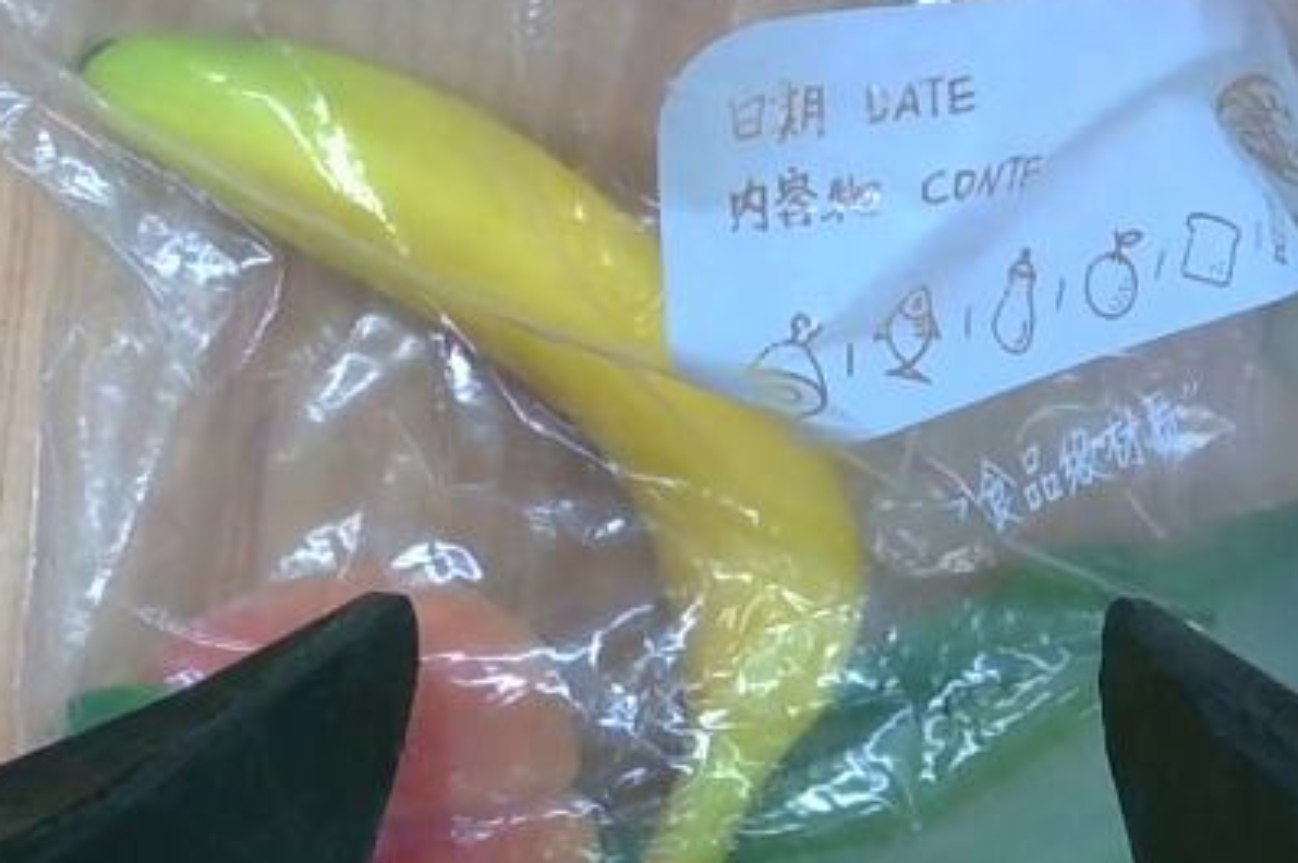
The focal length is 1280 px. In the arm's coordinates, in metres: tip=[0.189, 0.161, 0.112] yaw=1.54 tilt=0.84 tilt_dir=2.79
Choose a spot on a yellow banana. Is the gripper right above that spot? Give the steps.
Yellow banana: at (341, 155)
Going straight down, the gripper lands at: (597, 528)
Error right in the picture ≈ -0.044 m
Error up in the picture ≈ 0.061 m
Picture right, in the arm's axes = (cos(yaw), sin(yaw)) = (cos(1.54), sin(1.54)) = (0.031, 1.000)
Picture up, in the arm's axes = (-sin(yaw), cos(yaw)) = (-1.000, 0.031)
Move = error right × picture right + error up × picture up = -0.044 × (0.031, 1.000) + 0.061 × (-1.000, 0.031) = (-0.062, -0.042) m
Goal = tip + move = (0.189, 0.161) + (-0.062, -0.042) = (0.127, 0.119) m
Distance to move = √((-0.062)² + (-0.042)²) = 0.075 m
Lined up (within 0.02 m)? 0.075 ≥ 0.02, so no
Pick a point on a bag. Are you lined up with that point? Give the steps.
Bag: at (711, 181)
Going straight down, the gripper lands at: (597, 528)
Error right in the picture ≈ -0.004 m
Error up in the picture ≈ 0.052 m
Picture right, in the arm's axes = (cos(yaw), sin(yaw)) = (cos(1.54), sin(1.54)) = (0.031, 1.000)
Picture up, in the arm's axes = (-sin(yaw), cos(yaw)) = (-1.000, 0.031)
Move = error right × picture right + error up × picture up = -0.004 × (0.031, 1.000) + 0.052 × (-1.000, 0.031) = (-0.052, -0.002) m
Goal = tip + move = (0.189, 0.161) + (-0.052, -0.002) = (0.137, 0.159) m
Distance to move = √((-0.052)² + (-0.002)²) = 0.052 m
Lined up (within 0.02 m)? 0.052 ≥ 0.02, so no
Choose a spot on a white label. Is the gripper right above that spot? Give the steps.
White label: at (930, 210)
Going straight down, the gripper lands at: (597, 528)
Error right in the picture ≈ 0.023 m
Error up in the picture ≈ 0.050 m
Picture right, in the arm's axes = (cos(yaw), sin(yaw)) = (cos(1.54), sin(1.54)) = (0.031, 1.000)
Picture up, in the arm's axes = (-sin(yaw), cos(yaw)) = (-1.000, 0.031)
Move = error right × picture right + error up × picture up = 0.023 × (0.031, 1.000) + 0.050 × (-1.000, 0.031) = (-0.049, 0.025) m
Goal = tip + move = (0.189, 0.161) + (-0.049, 0.025) = (0.140, 0.186) m
Distance to move = √((-0.049)² + 0.025²) = 0.055 m
Lined up (within 0.02 m)? 0.055 ≥ 0.02, so no
